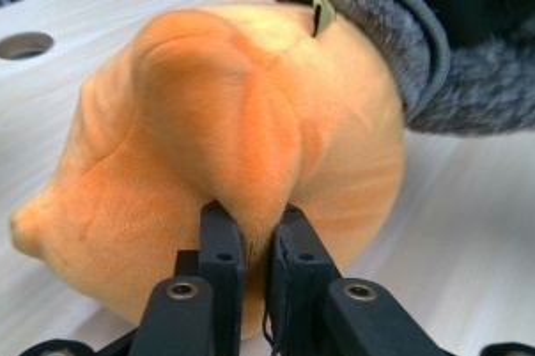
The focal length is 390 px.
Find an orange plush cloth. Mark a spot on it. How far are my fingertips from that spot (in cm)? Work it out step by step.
Where the fingertips would meet: at (249, 237), depth ≈ 11.4 cm
Orange plush cloth: at (238, 112), depth ≈ 9.2 cm
Forward = object depth - fingertip depth = 9.2 - 11.4 = -2.2 cm
Right of the fingertips ≈ -0.4 cm
Down from the fingertips ≈ -3.1 cm
Straight-line distance = √(forward² + right² + down²) = √((-2.2)² + (-0.4)² + (-3.1)²) = 3.8 cm
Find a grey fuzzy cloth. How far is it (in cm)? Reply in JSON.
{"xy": [507, 84], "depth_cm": 13.7}
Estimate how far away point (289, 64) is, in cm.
11.2
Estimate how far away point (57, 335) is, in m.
0.17
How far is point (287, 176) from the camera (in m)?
0.09
